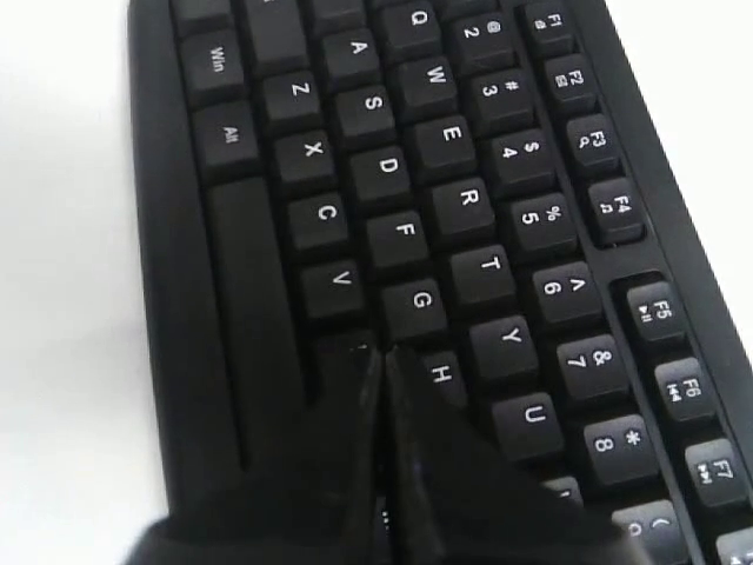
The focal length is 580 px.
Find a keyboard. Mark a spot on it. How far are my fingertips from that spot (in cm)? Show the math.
Where the fingertips would meet: pixel (383, 421), depth ≈ 12.0 cm
Keyboard: pixel (438, 175), depth ≈ 15.5 cm
Forward = object depth - fingertip depth = 15.5 - 12.0 = 3.5 cm
Right of the fingertips ≈ 1.5 cm
Down from the fingertips ≈ -5.6 cm
Total distance = sqrt(forward^2 + right^2 + down^2) = sqrt(3.5^2 + 1.5^2 + (-5.6)^2) = 6.8 cm
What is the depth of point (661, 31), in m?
0.18
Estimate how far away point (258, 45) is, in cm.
16.6
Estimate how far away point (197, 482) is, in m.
0.14
